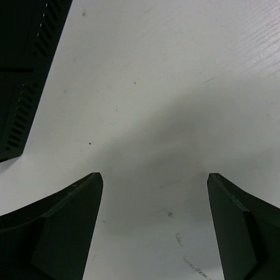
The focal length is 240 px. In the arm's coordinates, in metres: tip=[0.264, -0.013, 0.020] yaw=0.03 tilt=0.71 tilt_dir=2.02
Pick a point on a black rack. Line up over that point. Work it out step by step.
Black rack: pixel (1, 74)
Where the gripper would land: (166, 166)
Offset right in the picture ≈ -0.094 m
Offset up in the picture ≈ 0.064 m
Picture right, in the arm's axes = (cos(yaw), sin(yaw)) = (cos(0.03), sin(0.03)) = (1.000, 0.030)
Picture up, in the arm's axes = (-sin(yaw), cos(yaw)) = (-0.030, 1.000)
Move = offset right × picture right + offset up × picture up = -0.094 × (1.000, 0.030) + 0.064 × (-0.030, 1.000) = (-0.096, 0.061) m
Target = tip + move = (0.264, -0.013) + (-0.096, 0.061) = (0.168, 0.048) m
Distance to move = √((-0.096)² + 0.061²) = 0.114 m
Lined up already (within 0.02 m)? 0.114 ≥ 0.02, so no
